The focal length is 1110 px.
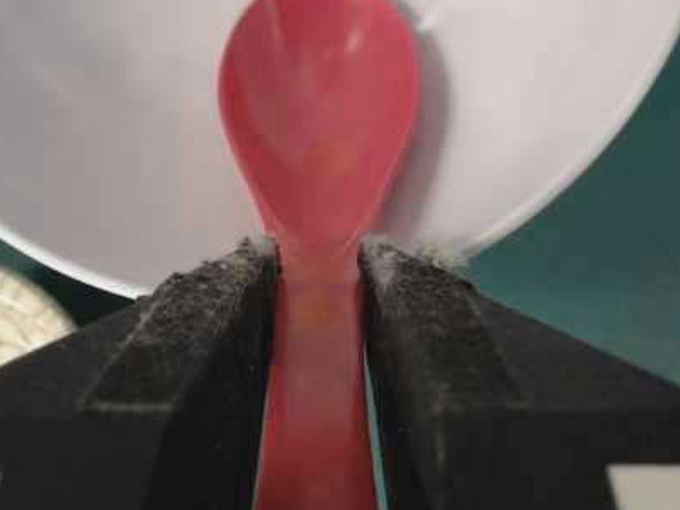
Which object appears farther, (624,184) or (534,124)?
(624,184)

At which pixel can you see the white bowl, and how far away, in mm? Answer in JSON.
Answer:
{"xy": [55, 51], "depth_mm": 225}

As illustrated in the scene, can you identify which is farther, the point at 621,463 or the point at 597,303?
the point at 597,303

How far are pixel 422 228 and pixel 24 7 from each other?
0.094m

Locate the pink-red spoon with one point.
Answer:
(318,116)

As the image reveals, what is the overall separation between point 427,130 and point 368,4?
0.097ft

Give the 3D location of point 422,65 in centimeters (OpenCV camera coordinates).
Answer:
(1.7, -3.9, 22.5)

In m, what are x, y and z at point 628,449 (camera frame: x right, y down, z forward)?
(0.021, 0.014, 0.082)

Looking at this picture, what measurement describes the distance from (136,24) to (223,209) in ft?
0.160

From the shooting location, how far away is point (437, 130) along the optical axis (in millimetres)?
215

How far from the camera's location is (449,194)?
203 millimetres

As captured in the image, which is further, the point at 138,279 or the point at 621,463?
the point at 138,279

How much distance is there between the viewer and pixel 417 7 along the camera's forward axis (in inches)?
9.06

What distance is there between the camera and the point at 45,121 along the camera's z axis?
0.711ft

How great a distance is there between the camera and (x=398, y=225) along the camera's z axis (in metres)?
0.204

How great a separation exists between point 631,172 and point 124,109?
0.110 metres

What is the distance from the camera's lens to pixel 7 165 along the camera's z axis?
0.680 ft

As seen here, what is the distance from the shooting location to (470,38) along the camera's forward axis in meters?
0.222

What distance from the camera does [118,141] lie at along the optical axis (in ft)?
0.728
